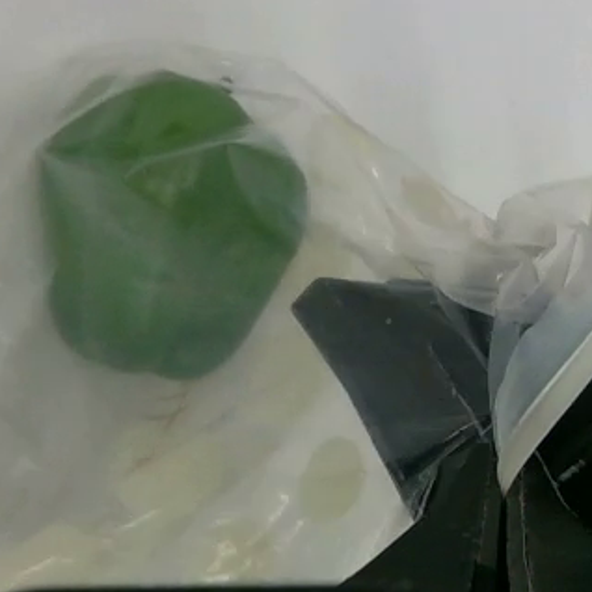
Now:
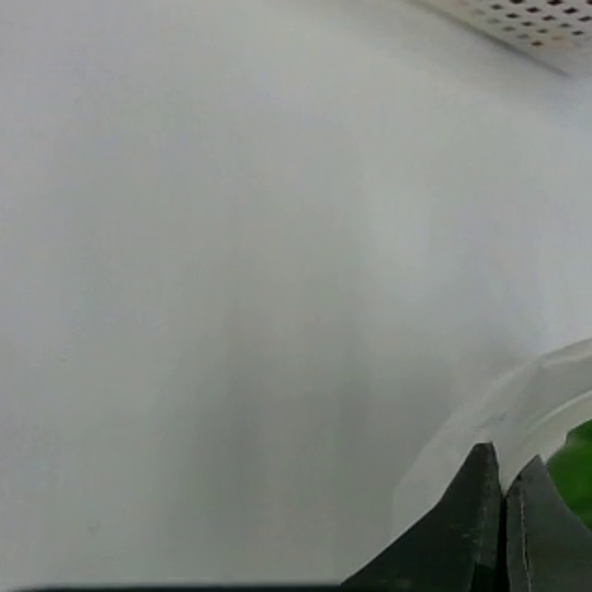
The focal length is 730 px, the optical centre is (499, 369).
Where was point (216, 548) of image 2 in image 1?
out of view
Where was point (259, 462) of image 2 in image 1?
out of view
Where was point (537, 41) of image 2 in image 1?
out of view
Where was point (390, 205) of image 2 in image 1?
out of view
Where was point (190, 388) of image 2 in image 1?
out of view
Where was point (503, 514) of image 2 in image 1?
on the gripper
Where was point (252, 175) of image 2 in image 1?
out of view
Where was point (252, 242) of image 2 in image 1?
out of view
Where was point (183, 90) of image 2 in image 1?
out of view
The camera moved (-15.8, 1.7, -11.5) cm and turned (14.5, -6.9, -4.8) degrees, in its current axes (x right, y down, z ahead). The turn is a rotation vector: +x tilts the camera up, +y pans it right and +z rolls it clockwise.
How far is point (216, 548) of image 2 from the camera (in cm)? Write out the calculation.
Same point in image 1: out of view, so can't triangulate
Depth by eye ≈ 23.7 cm
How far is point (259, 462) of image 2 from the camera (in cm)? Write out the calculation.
Same point in image 1: out of view, so can't triangulate
Depth by eye ≈ 25.2 cm
